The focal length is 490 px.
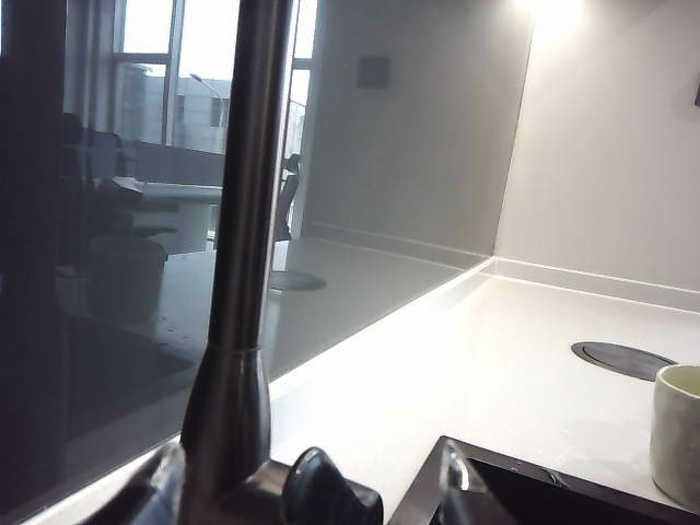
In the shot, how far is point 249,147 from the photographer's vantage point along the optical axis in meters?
0.187

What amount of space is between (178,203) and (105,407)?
12.1 centimetres

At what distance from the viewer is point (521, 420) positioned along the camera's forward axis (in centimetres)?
50.8

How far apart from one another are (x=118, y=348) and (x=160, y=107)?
133mm

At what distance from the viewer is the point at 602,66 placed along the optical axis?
1.191m

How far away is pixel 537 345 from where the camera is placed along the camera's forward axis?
77.8 cm

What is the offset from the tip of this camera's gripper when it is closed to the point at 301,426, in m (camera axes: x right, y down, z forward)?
(-0.043, 0.107, 0.350)

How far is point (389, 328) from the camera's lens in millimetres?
628

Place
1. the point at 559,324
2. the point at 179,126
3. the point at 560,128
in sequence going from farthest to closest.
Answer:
the point at 560,128 → the point at 559,324 → the point at 179,126

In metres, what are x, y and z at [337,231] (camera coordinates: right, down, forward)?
(-0.022, -0.033, 0.504)

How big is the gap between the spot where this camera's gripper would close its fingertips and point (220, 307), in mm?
118

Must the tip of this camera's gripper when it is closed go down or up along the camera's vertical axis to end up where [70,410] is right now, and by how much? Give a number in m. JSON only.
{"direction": "down", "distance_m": 0.037}

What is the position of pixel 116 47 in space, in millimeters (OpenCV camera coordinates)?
(-117, -104, 239)

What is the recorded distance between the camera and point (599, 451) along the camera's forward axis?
18.29 inches

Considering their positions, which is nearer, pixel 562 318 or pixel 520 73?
pixel 562 318

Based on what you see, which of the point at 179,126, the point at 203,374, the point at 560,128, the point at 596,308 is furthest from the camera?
the point at 560,128

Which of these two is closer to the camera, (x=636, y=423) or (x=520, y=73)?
(x=636, y=423)

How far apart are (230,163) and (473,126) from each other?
30.94 inches

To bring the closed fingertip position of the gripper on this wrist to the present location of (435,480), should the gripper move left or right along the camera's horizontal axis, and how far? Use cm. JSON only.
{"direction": "right", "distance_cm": 6.7}

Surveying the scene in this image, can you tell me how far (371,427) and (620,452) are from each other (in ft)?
0.769

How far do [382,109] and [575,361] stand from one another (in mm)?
455

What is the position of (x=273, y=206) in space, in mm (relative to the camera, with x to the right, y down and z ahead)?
(-34, -23, 198)

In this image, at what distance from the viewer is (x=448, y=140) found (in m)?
0.792

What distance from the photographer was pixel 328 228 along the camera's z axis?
48.5 centimetres

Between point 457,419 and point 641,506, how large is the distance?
16.8 cm

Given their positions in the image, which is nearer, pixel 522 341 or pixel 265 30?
pixel 265 30

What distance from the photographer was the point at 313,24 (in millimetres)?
399
